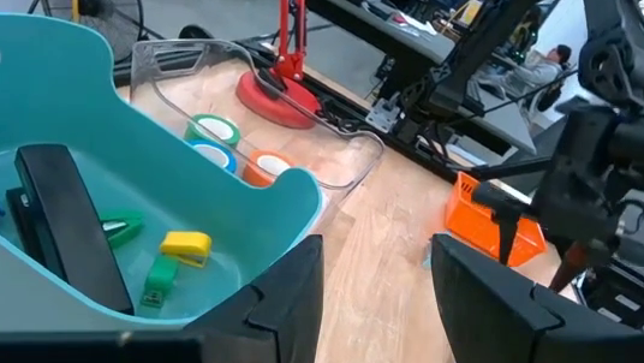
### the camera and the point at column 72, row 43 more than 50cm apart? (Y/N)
N

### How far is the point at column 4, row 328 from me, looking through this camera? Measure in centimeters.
22.8cm

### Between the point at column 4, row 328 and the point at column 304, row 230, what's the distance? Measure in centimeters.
17.9cm

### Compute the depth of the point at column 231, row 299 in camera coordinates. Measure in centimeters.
6.9cm

